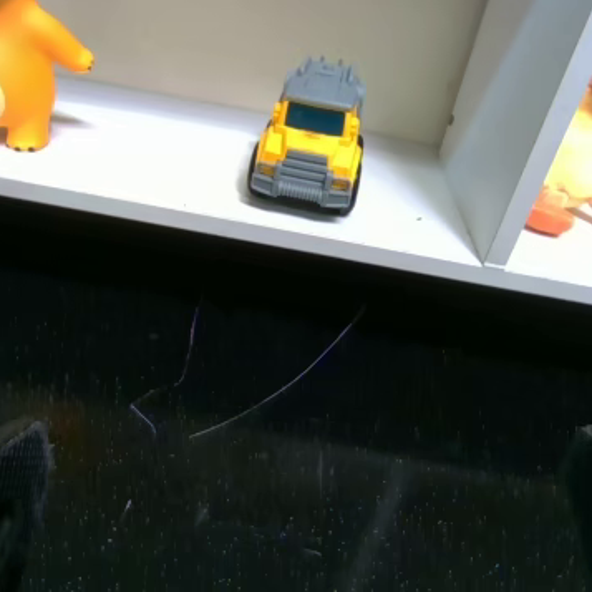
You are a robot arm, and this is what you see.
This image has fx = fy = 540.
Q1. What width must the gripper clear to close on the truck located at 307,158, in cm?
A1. roughly 5.1 cm

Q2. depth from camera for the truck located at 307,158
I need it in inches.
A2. roughly 11.1 in

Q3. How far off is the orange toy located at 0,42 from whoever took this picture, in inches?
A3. roughly 11.4 in

